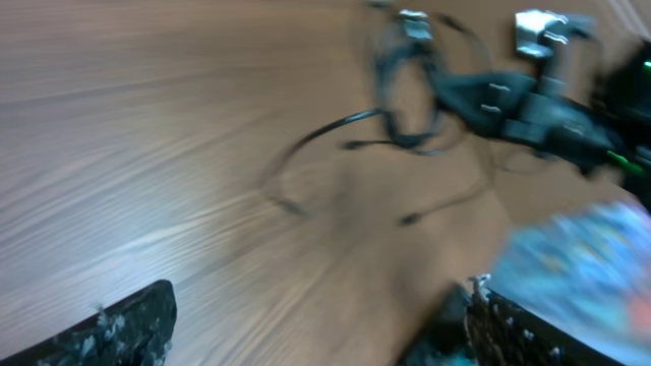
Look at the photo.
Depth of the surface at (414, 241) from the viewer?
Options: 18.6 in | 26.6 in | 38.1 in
26.6 in

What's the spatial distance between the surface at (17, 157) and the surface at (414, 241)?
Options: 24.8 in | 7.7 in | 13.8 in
24.8 in

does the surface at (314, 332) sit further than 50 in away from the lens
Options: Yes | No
No

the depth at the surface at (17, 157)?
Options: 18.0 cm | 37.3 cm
37.3 cm

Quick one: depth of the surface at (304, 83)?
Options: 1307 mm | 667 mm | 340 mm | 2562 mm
667 mm

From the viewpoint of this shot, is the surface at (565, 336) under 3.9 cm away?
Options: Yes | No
No

